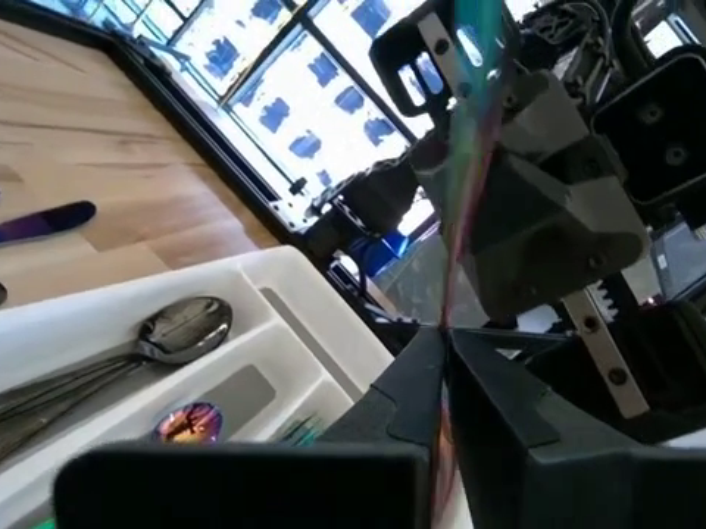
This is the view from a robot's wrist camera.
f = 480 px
**Find the depth of the surface at [124, 388]. [centimetres] A rough figure will do. Number only.**
29

**How far away does the surface at [628, 371] sit from the point where this was shot? [centimetres] A rough figure will do. Number only.**
16

**What distance is the surface at [705, 69] from the camera at? [centimetres] A rough figure will do. Number only.**
16

**Along the viewing direction, how far away is the surface at [133, 435]? [centimetres] A rough figure will do. Number only.**
27

**depth of the surface at [189, 159]
[centimetres] A rough figure will do. Number only.**
60

**quick q: the surface at [600, 244] under 6.4 cm from the cam? (yes/no)**
No.

